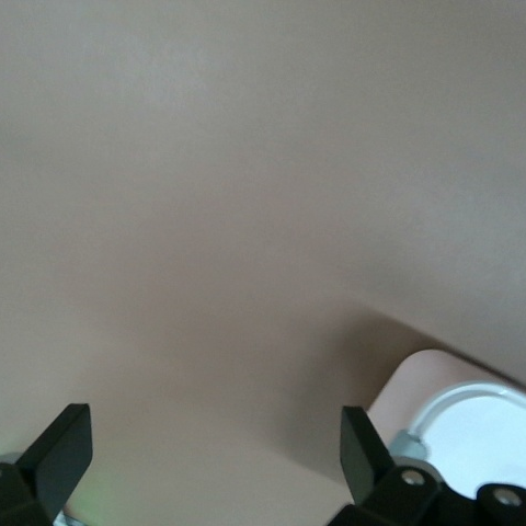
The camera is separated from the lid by 420 millimetres.
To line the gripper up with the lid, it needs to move 253 millimetres right.
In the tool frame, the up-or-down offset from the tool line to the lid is 125 millimetres down.
